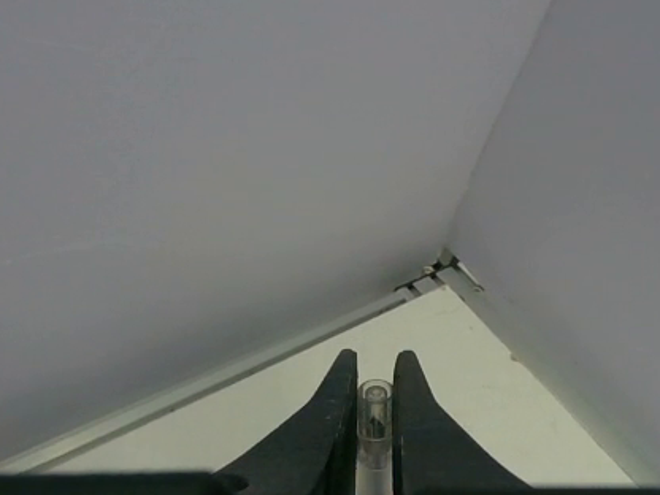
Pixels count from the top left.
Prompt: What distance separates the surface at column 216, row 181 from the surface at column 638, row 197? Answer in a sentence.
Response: The 3D distance between the surface at column 216, row 181 and the surface at column 638, row 197 comes to 0.282 meters.

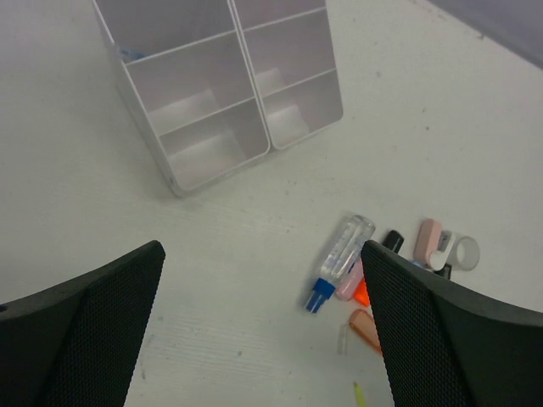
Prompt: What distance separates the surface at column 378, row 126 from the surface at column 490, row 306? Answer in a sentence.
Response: The 3D distance between the surface at column 378, row 126 and the surface at column 490, row 306 comes to 0.413 meters.

